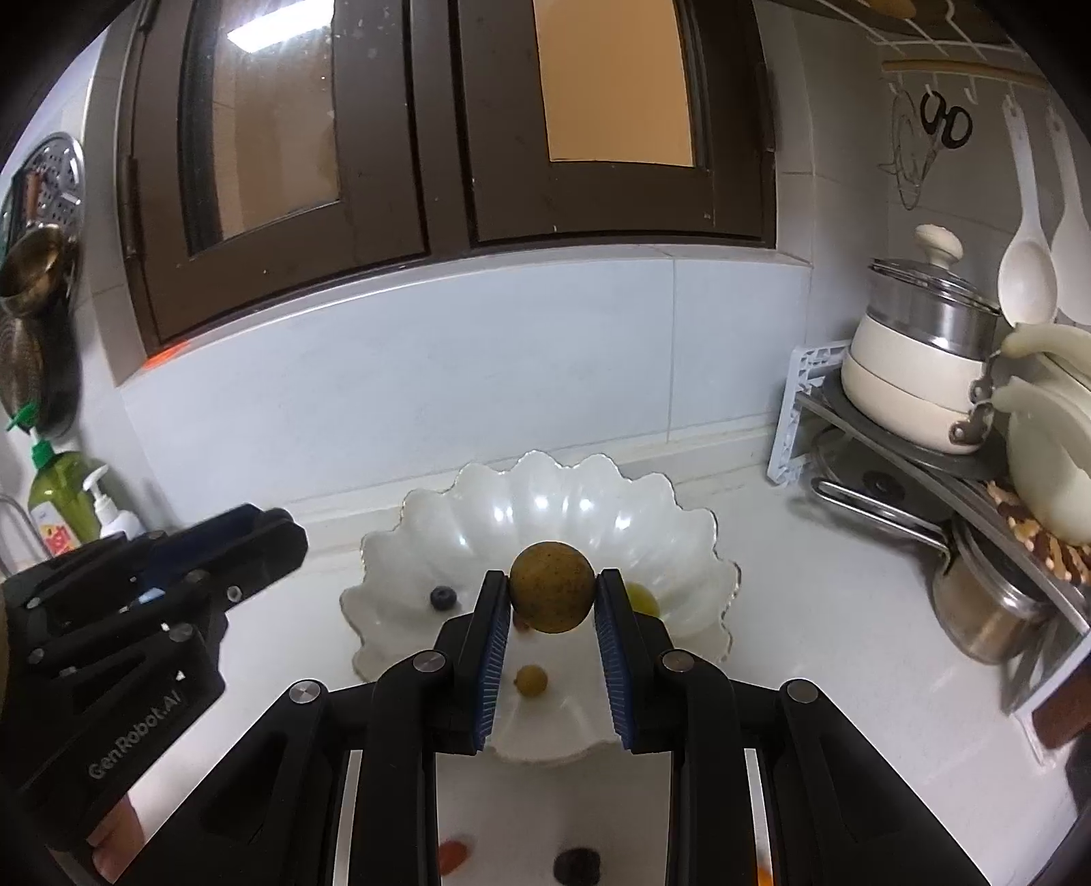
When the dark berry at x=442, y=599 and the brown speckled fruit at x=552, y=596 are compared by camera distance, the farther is the dark berry.
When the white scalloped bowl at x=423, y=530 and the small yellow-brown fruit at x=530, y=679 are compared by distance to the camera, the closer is the small yellow-brown fruit.
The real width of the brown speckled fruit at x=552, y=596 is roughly 2.5 cm.
